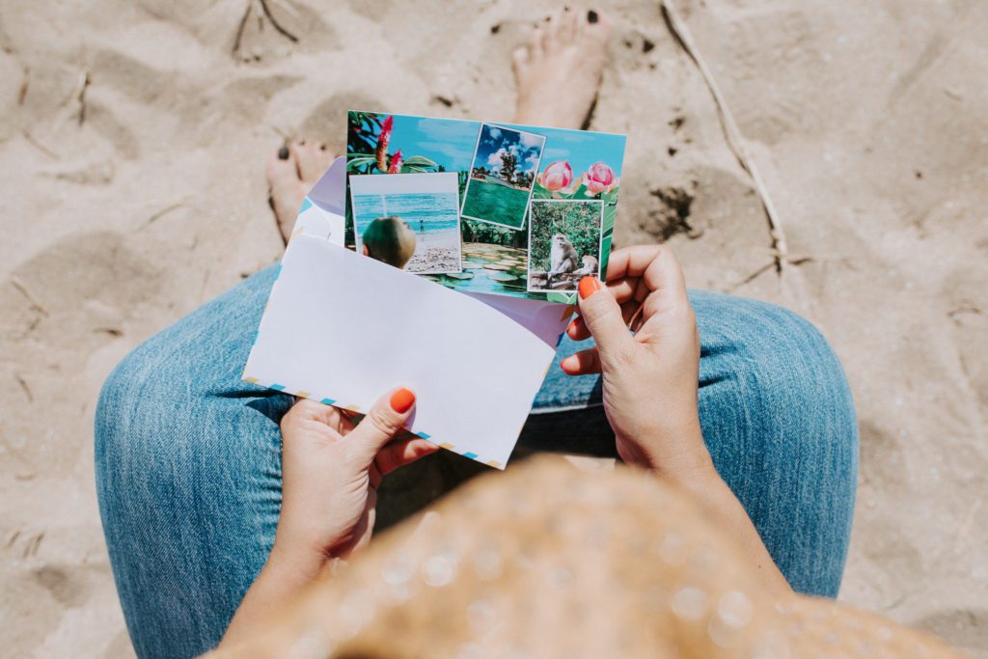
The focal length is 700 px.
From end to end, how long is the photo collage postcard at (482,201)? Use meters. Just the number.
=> 0.143
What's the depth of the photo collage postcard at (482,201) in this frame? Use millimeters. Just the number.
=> 376
